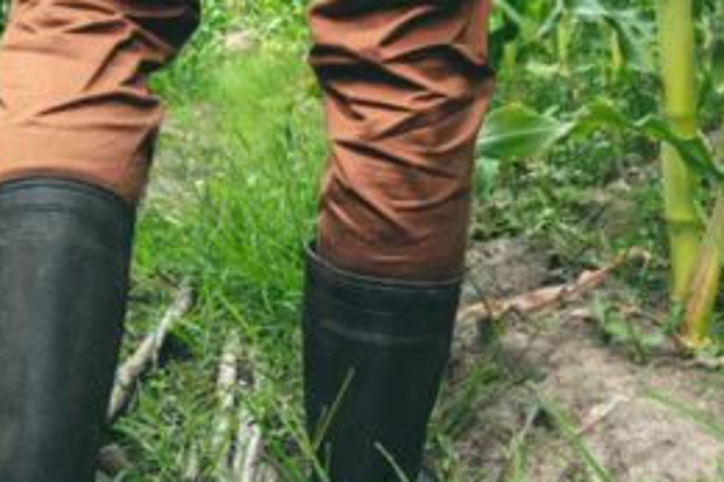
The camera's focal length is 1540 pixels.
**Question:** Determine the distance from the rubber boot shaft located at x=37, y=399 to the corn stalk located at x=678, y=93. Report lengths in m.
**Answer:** I get 0.74 m.

